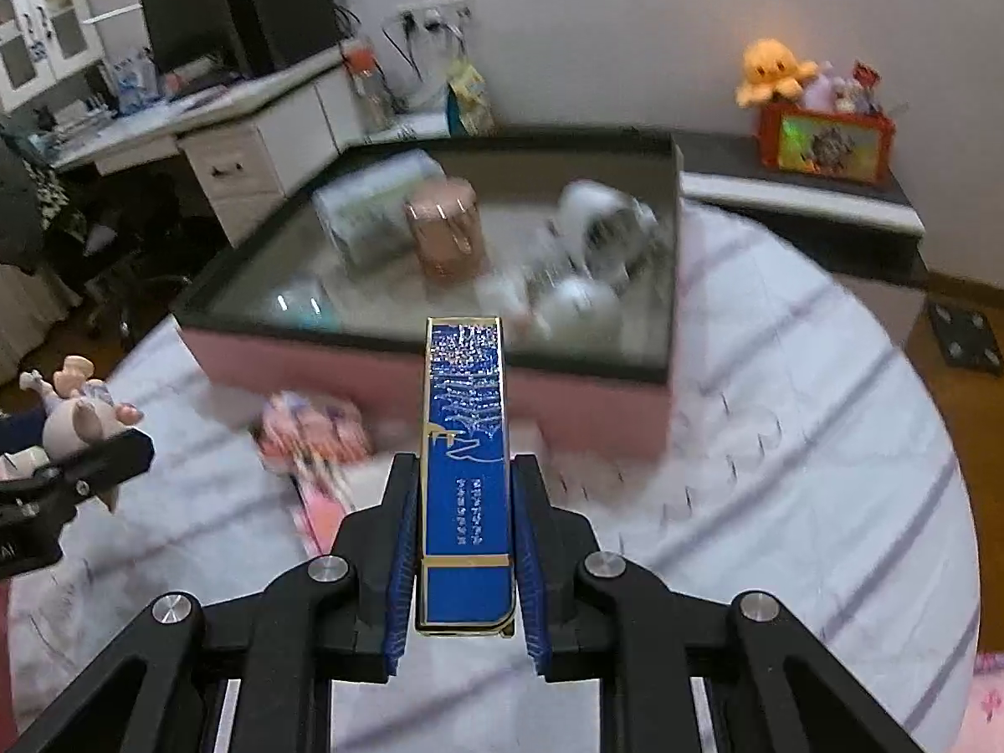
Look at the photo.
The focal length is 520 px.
Prompt: width of the slim blue-and-gold rectangular box at column 465, row 480?
Response: about 1.8 centimeters

Prompt: How much distance separates the camera from the slim blue-and-gold rectangular box at column 465, row 480?
Response: about 10.2 centimeters

